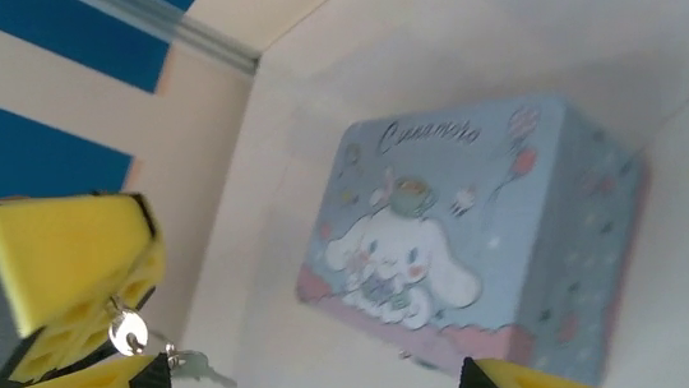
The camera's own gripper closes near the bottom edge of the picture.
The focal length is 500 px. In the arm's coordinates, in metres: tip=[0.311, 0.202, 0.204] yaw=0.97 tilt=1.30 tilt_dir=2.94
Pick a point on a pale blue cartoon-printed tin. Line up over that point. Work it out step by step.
Pale blue cartoon-printed tin: at (474, 230)
Where the gripper would land: below the image
Error right in the image ~ -0.037 m
Error up in the image ~ 0.096 m
Image right, in the arm's axes = (cos(yaw), sin(yaw)) = (cos(0.97), sin(0.97)) = (0.565, 0.825)
Image up, in the arm's axes = (-sin(yaw), cos(yaw)) = (-0.825, 0.565)
Move = error right * image right + error up * image up = -0.037 * (0.565, 0.825) + 0.096 * (-0.825, 0.565) = (-0.100, 0.024) m
Target = tip + move = (0.311, 0.202) + (-0.100, 0.024) = (0.211, 0.226) m
Length of the move = sqrt((-0.100)**2 + 0.024**2) = 0.103 m
Lined up before the move (within 0.02 m)? 0.103 >= 0.02, so no
